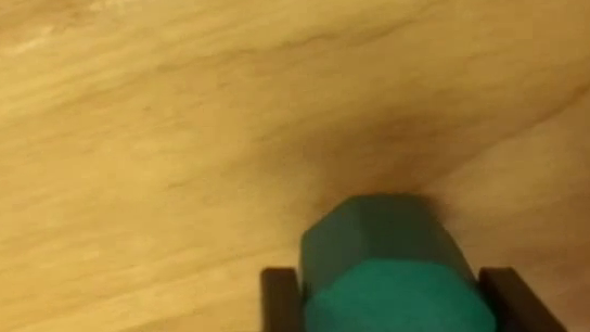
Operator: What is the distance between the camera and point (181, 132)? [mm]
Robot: about 197 millimetres
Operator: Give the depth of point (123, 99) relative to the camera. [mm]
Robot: about 195 millimetres
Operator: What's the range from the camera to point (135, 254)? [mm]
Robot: about 208 millimetres
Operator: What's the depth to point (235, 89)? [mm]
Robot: about 194 millimetres
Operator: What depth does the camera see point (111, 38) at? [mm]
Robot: about 191 millimetres
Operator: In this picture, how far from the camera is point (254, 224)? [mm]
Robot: about 204 millimetres
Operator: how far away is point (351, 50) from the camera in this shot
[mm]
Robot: about 190 millimetres
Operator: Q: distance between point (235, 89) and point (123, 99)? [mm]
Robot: about 28 millimetres
